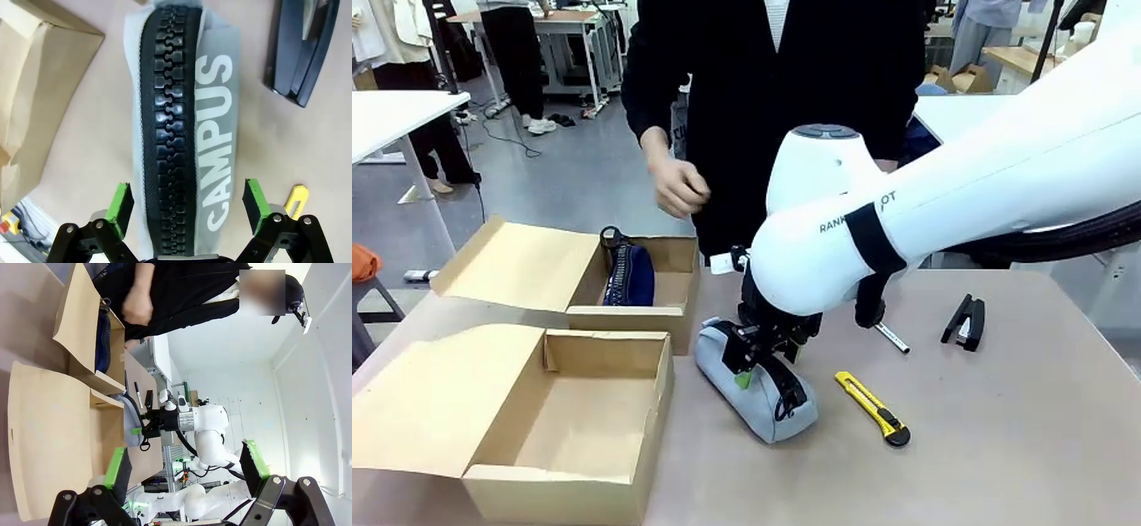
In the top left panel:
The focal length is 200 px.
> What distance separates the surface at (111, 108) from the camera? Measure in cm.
19.0 centimeters
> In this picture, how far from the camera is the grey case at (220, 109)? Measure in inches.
5.7 inches
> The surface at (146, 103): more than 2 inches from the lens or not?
yes
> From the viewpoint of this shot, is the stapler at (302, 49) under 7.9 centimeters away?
no
